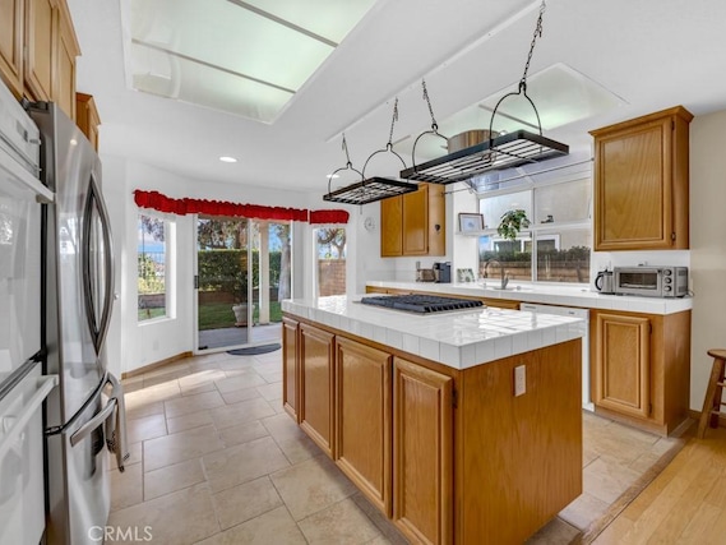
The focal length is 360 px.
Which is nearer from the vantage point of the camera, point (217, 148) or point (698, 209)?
point (698, 209)

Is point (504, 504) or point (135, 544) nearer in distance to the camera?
point (504, 504)

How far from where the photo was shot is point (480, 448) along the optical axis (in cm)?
131

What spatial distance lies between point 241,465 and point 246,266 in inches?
136

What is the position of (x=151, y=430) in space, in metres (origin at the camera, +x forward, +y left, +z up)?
(2.72, 1.56, -1.17)

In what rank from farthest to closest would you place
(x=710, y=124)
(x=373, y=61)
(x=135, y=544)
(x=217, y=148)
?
(x=217, y=148)
(x=710, y=124)
(x=373, y=61)
(x=135, y=544)

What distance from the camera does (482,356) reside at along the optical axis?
4.19 ft

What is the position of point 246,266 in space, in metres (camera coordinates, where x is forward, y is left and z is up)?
(5.31, 1.68, 0.09)

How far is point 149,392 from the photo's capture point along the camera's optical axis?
11.6 ft

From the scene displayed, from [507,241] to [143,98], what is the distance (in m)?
3.89

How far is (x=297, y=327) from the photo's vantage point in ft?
8.11

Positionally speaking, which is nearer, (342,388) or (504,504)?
(504,504)

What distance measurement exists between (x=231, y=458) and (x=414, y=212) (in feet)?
12.1

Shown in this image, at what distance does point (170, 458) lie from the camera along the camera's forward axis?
2.34 metres

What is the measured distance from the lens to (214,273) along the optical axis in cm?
514

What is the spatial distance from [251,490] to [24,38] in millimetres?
2199

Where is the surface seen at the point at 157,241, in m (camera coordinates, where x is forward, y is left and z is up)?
(4.54, 2.53, 0.38)

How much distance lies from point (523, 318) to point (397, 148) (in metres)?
2.53

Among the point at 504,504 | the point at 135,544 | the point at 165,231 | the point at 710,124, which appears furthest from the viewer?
the point at 165,231

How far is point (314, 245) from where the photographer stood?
5.78 meters

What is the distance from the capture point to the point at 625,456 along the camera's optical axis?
2243mm

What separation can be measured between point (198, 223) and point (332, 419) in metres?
3.88

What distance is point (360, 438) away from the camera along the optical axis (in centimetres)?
181
